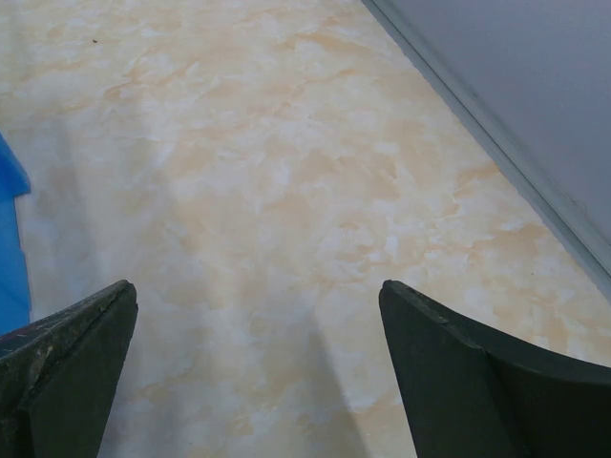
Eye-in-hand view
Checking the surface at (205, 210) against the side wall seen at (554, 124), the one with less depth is the surface at (205, 210).
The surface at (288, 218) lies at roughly 10.0in from the camera.
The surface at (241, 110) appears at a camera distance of 12.0in.
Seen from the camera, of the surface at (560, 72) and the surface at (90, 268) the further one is the surface at (560, 72).
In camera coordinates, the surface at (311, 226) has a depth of 9.9in.
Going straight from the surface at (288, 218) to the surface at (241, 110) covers 4.1in.
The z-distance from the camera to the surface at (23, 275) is 8.5in.
